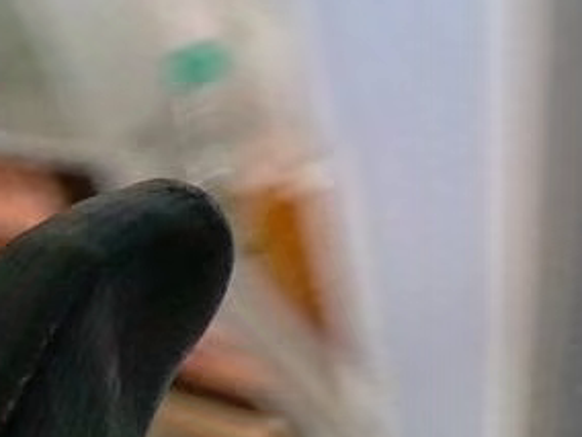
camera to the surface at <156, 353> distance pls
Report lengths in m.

Close to 0.091 metres.

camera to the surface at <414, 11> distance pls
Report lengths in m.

Close to 0.255 metres.

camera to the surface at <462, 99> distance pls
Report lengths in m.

Close to 0.283 metres.

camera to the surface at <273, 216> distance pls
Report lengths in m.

Close to 0.493 metres.

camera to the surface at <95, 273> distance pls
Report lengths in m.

Close to 0.075 metres.

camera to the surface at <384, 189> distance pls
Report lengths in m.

Close to 0.306 metres.

